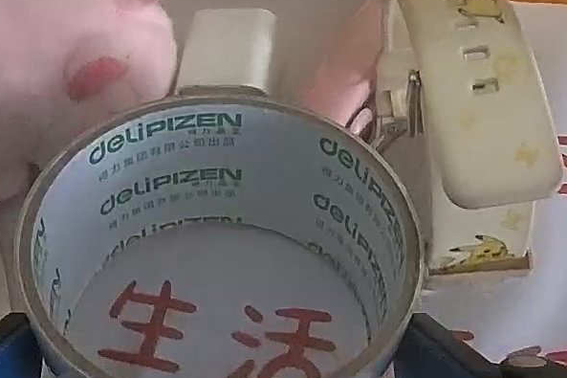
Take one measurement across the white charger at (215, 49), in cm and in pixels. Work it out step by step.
Physical size ≈ 2.7 cm
Opposite edges: (183, 49), (274, 50)
Apparent size = √((274 - 183)² + (50 - 49)²) = 91 px
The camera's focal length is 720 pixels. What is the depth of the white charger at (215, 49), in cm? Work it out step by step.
Distance from the camera = focal length × physical size / apparent size = 720 × 2.7 / 91 = 21.4 cm
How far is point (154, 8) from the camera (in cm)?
19.5
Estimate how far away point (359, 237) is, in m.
0.153
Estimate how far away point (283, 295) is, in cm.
19.0
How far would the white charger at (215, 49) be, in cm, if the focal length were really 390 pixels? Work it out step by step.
Distance from the camera = focal length × physical size / apparent size = 390 × 2.7 / 91 = 11.6 cm
